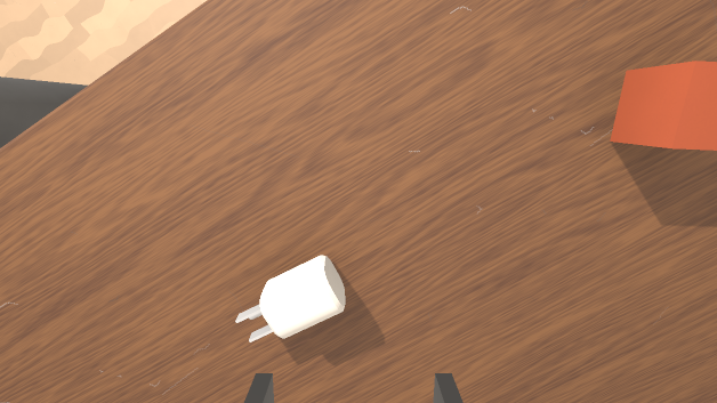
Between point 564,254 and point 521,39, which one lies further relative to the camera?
point 564,254

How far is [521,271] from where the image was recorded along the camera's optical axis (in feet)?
0.648

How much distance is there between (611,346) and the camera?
0.702 feet

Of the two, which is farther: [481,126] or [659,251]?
[659,251]

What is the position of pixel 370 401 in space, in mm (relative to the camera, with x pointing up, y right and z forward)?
(-126, 7, 216)

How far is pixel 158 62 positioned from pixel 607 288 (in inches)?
10.68

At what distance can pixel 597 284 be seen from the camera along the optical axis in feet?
0.663

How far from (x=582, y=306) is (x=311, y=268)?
6.46 inches

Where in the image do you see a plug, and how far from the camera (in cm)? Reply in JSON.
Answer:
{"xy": [298, 299], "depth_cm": 16.2}

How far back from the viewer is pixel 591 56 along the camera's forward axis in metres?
0.169

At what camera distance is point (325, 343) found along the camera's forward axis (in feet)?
0.669

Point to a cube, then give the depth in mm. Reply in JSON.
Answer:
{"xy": [671, 106], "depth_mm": 147}

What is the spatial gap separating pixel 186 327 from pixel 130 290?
0.036 metres

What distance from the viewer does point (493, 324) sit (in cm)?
20.6

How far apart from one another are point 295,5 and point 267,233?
0.112 m

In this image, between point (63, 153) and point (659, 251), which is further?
point (659, 251)

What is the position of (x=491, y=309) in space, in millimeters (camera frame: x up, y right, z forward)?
(-64, 78, 203)

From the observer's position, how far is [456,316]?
0.203 metres

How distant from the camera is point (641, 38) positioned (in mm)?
168
